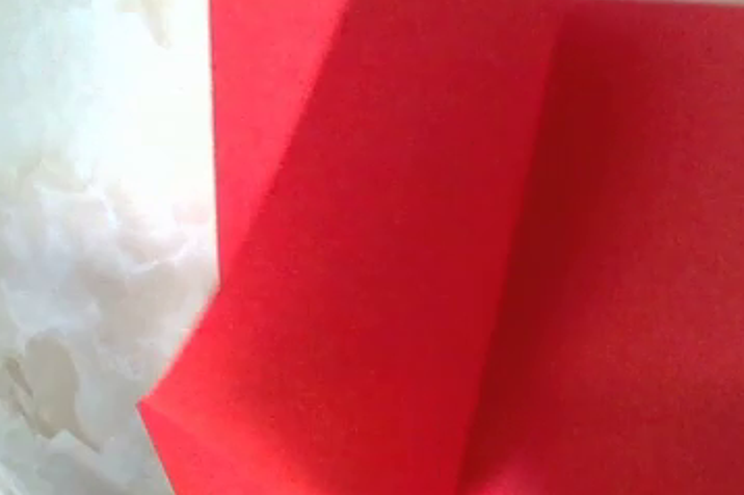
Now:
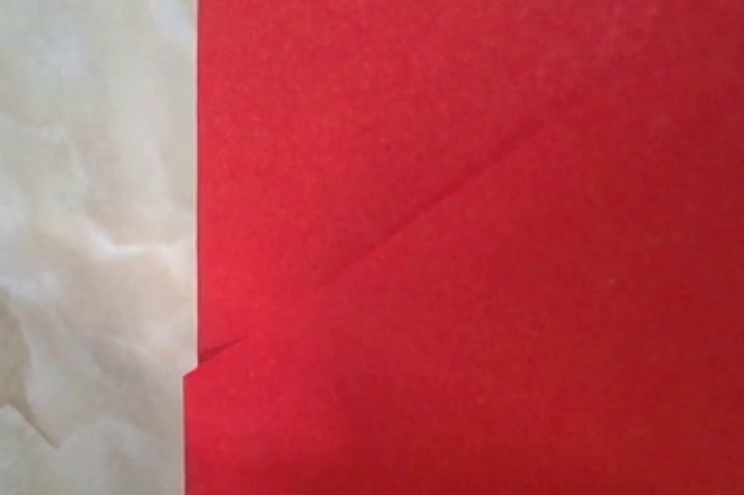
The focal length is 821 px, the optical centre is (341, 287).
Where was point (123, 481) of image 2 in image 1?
[155, 462]
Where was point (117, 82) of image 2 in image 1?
[138, 149]
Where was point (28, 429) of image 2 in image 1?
[78, 445]
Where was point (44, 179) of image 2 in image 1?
[88, 232]
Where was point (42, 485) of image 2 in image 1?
[91, 493]
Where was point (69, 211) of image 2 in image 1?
[107, 251]
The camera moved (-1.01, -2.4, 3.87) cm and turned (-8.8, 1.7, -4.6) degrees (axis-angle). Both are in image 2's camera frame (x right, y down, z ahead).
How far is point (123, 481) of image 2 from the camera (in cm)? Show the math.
Same point in image 1: (155, 462)
Lens distortion: small
Without the rotation = (155, 462) rotated by (8.8, -1.7, 4.6) degrees = (125, 318)
Disparity in y = 318 - 481 = -163 px
Pixels from centre = 318 - 287 = 31 px
Depth = (focal length * move down - pixels from centre * move ahead) / disparity = (821 * (-2.4) - 31 * 3.87) / (-163) = (-1970.4 - 119.97) / (-163) = -2090.37 / (-163) = 12.8 cm
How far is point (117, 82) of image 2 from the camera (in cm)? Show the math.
Same point in image 1: (138, 149)
Lens distortion: small
Without the rotation = (138, 149) rotated by (8.8, -1.7, 4.6) degrees = (121, -5)
Disparity in y = -5 - 82 = -87 px
Pixels from centre = -5 - 287 = -292 px
Depth = (focal length * move down - pixels from centre * move ahead) / disparity = (821 * (-2.4) - (-292) * 3.87) / (-87) = (-1970.4 - (-1130.04)) / (-87) = -840.36 / (-87) = 9.7 cm
